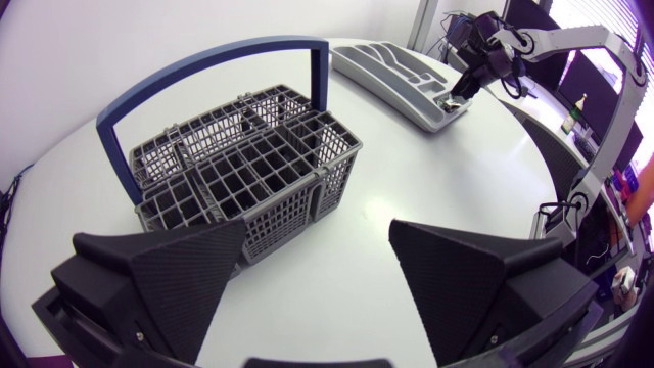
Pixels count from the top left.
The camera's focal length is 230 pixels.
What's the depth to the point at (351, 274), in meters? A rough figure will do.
0.26 metres
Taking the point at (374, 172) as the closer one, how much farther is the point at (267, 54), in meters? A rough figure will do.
0.27 metres
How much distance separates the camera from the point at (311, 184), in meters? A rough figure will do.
0.21 metres
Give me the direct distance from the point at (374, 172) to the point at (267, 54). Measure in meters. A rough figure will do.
0.50 metres
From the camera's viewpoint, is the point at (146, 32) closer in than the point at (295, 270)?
no
